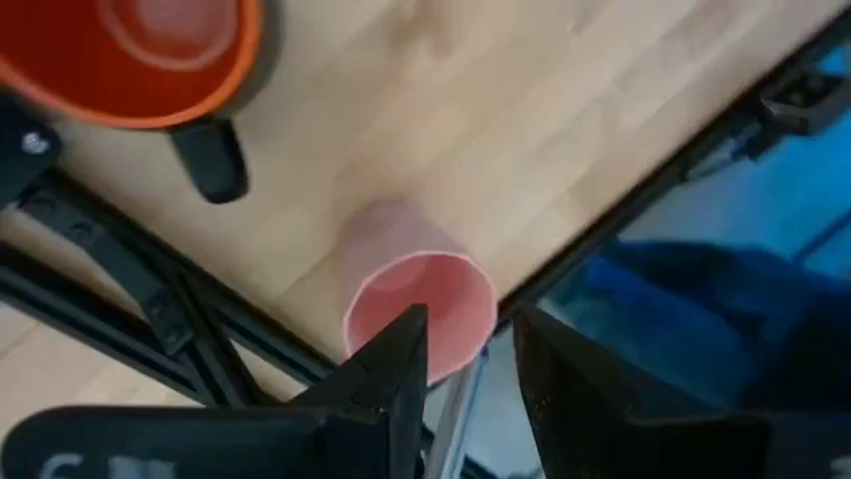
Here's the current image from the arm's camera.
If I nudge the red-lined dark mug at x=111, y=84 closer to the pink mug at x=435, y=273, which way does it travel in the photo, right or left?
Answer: Right
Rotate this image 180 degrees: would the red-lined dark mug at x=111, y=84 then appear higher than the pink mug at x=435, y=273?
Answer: No
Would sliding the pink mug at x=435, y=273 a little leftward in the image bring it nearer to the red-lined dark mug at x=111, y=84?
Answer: Yes
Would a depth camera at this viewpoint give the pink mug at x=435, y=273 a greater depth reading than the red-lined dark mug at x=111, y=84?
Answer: Yes
